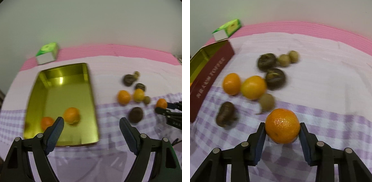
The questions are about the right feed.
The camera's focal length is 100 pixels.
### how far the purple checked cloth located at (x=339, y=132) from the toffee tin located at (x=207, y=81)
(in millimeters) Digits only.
275

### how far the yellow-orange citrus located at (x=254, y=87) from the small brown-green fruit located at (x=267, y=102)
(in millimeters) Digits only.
29

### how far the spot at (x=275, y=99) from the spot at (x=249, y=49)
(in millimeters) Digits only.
187

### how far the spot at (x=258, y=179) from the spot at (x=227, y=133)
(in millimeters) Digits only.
86

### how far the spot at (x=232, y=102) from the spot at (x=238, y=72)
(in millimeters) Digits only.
75

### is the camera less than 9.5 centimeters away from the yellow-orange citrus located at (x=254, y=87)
No

